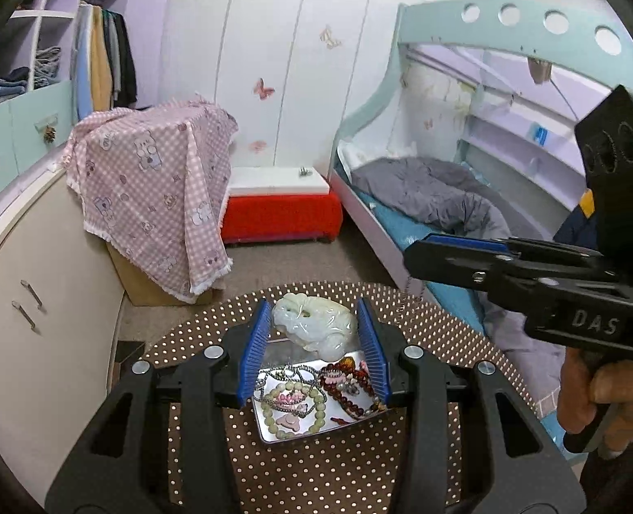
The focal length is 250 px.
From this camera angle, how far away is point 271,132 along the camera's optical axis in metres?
1.358

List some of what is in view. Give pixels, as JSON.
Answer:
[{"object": "brown polka-dot round table", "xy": [313, 480]}]

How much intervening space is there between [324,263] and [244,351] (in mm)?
1381

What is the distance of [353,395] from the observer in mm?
246

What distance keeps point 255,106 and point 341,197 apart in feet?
2.477

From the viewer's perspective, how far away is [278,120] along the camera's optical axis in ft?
4.338

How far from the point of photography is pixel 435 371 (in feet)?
0.227

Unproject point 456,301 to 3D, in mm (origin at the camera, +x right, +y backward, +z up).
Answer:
(492, -784, -162)

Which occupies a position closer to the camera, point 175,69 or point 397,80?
point 175,69

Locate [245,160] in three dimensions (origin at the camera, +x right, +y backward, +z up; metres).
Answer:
(-0.435, -1.424, 0.585)

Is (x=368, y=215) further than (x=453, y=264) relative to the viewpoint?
Yes

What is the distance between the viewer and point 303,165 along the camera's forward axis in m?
1.565

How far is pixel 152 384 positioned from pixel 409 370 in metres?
0.083

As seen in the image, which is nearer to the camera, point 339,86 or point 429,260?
point 429,260

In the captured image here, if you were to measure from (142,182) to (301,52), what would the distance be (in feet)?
3.639

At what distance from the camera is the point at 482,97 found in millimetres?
1422

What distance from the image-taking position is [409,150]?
1.646 meters

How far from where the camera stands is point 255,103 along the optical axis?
1.211 metres
